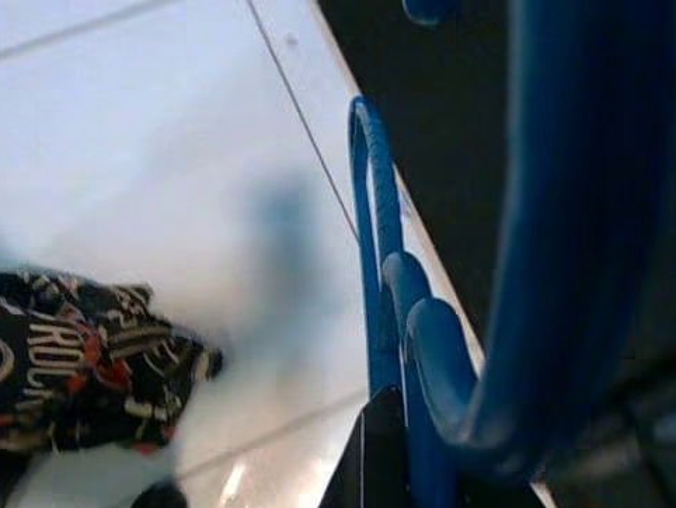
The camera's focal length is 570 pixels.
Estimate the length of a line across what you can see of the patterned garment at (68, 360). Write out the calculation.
True size ~ 19.9 cm
Edges: (68, 450), (69, 276)
Size in pixels = sqrt((69 - 68)**2 + (450 - 276)**2) = 174 px
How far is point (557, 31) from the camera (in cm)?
6.2
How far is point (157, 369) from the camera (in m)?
0.610
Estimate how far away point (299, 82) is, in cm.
75.7
